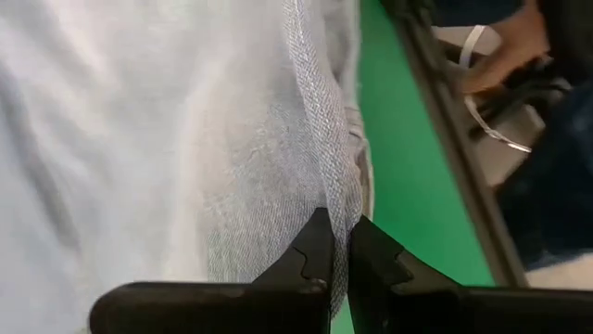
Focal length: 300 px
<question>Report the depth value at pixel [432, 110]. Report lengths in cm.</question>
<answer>around 21.7 cm</answer>
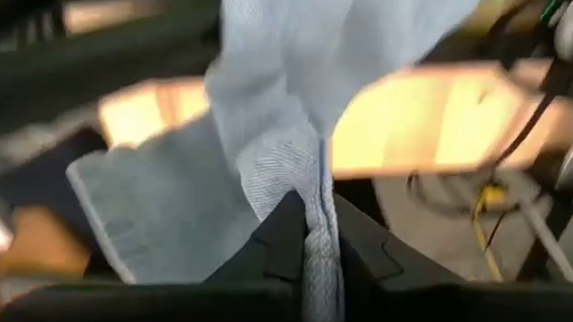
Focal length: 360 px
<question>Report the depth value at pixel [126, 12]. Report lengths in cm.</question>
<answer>around 23.2 cm</answer>
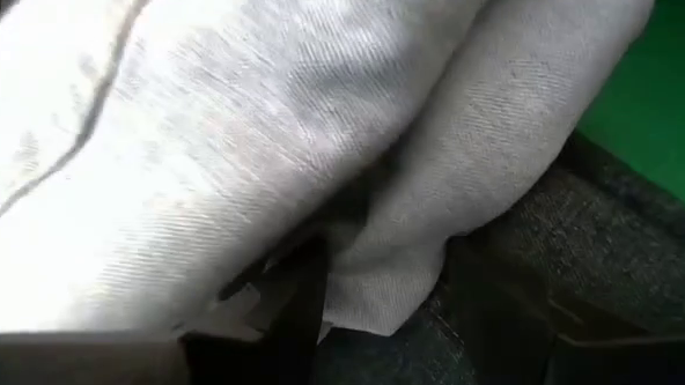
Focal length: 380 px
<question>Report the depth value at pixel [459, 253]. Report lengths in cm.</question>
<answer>around 9.8 cm</answer>
